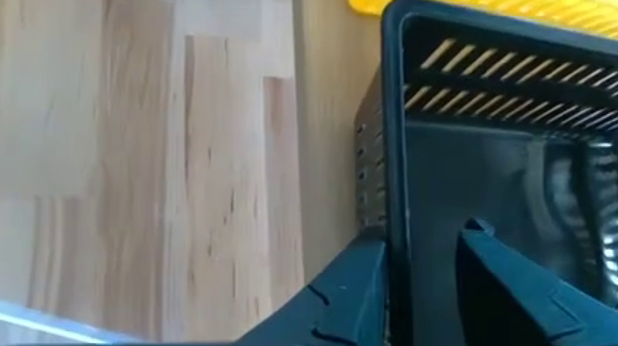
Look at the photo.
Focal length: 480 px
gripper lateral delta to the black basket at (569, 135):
Right: 6.7 centimeters.
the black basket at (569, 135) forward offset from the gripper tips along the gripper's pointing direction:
8.7 centimeters.
